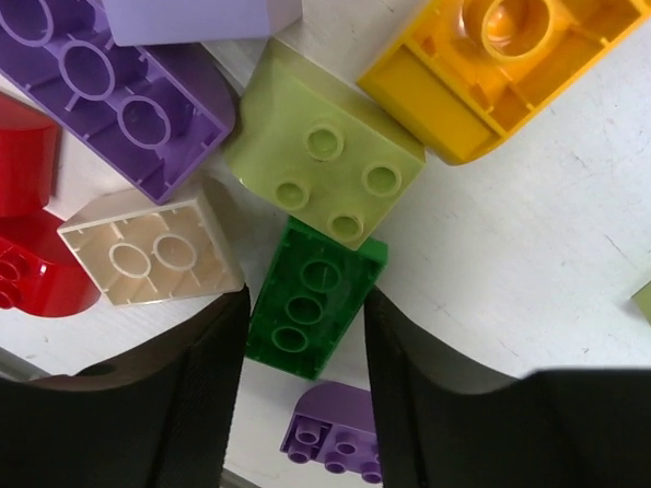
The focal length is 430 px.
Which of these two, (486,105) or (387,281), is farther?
(387,281)

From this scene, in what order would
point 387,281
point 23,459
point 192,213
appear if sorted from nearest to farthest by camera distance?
point 23,459 < point 192,213 < point 387,281

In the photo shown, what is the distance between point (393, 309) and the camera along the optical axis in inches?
4.71

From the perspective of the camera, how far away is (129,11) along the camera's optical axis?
7.8 cm

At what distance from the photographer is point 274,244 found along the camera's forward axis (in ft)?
0.466

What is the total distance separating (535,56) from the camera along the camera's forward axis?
9.0cm

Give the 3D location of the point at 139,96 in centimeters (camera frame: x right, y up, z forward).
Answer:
(-4.2, 3.4, 9.7)

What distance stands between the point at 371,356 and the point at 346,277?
2.4 centimetres

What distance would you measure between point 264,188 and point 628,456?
93mm

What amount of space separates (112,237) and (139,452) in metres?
0.080

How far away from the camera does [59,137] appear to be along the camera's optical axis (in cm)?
13.1

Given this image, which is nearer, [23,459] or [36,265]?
[23,459]

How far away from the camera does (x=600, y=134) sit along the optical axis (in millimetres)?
108

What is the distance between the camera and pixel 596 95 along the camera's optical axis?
4.07 inches

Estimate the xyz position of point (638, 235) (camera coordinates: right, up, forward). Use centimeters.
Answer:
(9.0, 0.2, 12.2)

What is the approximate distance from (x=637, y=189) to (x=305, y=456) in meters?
0.150

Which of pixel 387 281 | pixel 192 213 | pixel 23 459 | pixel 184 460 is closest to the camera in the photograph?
pixel 23 459

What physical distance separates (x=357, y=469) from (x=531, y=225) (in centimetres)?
12.0

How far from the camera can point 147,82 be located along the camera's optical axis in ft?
0.327

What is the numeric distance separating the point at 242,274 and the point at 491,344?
9.2 cm

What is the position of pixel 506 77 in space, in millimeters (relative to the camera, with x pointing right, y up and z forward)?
(39, 36, 93)

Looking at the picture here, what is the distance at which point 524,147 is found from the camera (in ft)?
0.371

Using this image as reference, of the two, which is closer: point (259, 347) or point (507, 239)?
point (507, 239)
